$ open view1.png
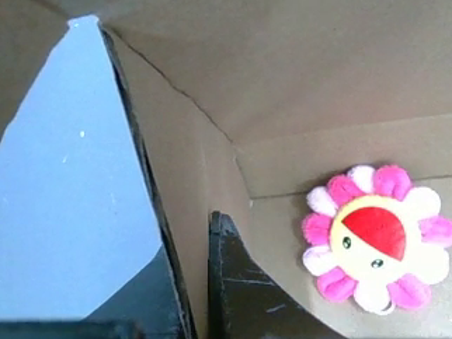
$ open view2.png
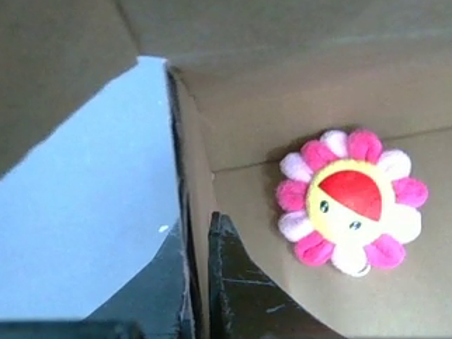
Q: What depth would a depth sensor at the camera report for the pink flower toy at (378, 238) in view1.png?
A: 24.1 cm
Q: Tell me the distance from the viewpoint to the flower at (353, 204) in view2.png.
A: 24.5 cm
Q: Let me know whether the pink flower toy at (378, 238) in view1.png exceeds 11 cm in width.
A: no
